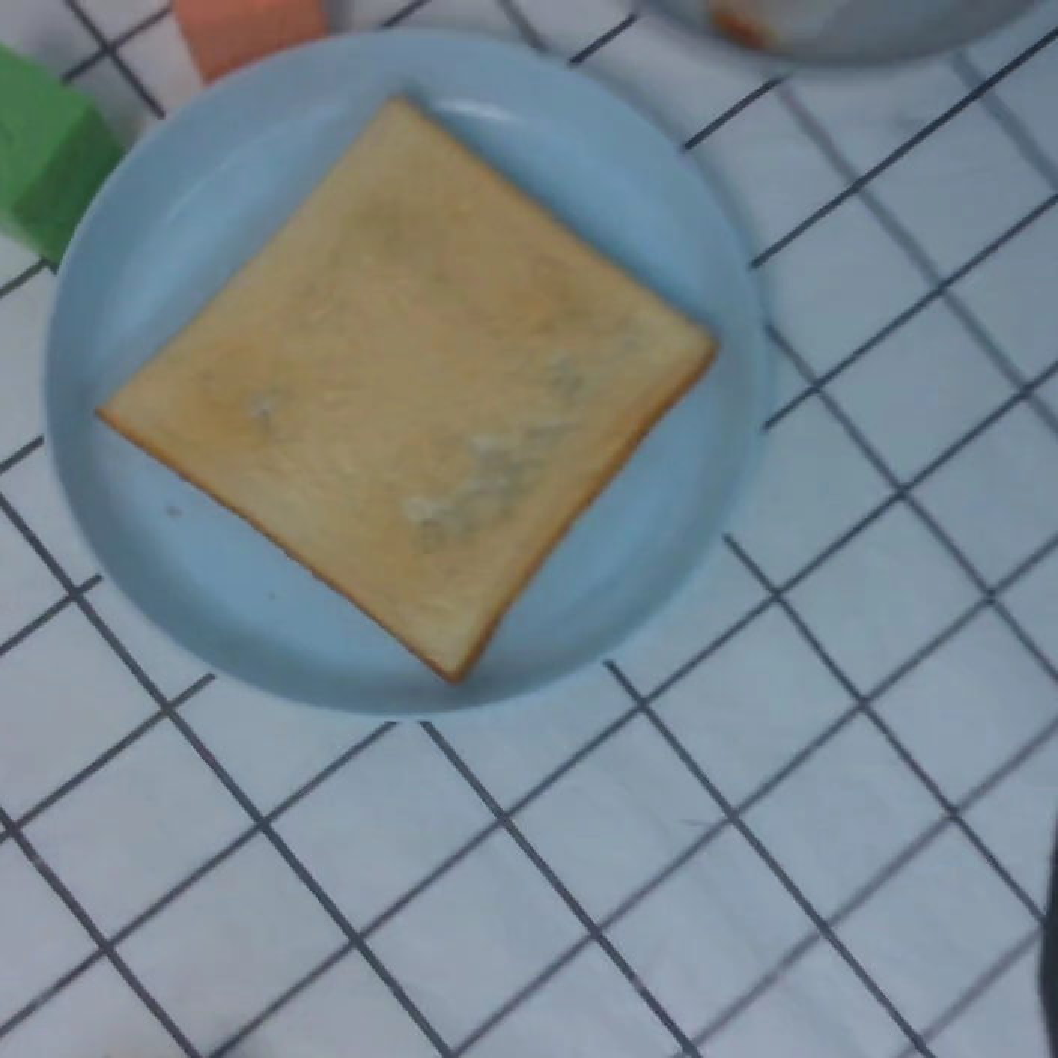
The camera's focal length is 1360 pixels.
Along the viewing direction, how far away is the toast slice @ column 417, row 381 (centimetres)?

34.5 centimeters

Measure the width of the toast slice @ column 417, row 381 from the image. [centimetres]

10.8 centimeters

